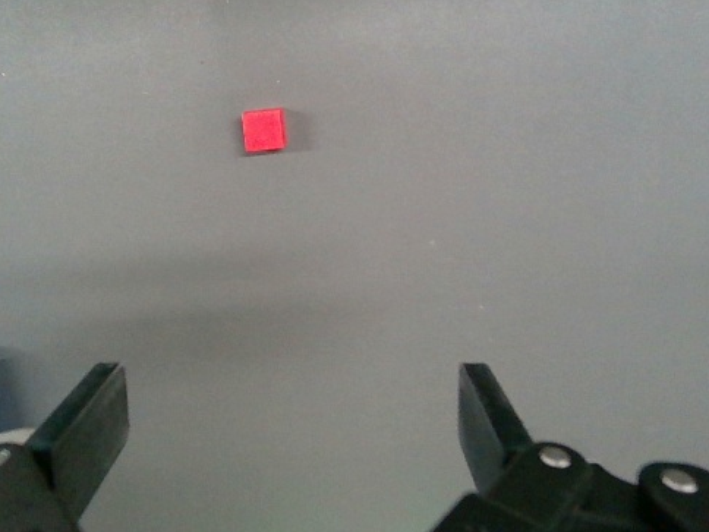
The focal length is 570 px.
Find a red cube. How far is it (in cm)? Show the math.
Location: (264, 126)
Edge pixels: (243, 132), (284, 129)
Apparent span = √((284 − 243)² + (132 − 129)²) = 41 px
True span ≈ 3.9 cm
Distance = focal length × true span / apparent span = 570 × 3.9 / 41 = 54.2 cm
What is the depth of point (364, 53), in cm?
54.4
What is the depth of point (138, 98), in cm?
55.4
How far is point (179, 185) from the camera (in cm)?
56.9
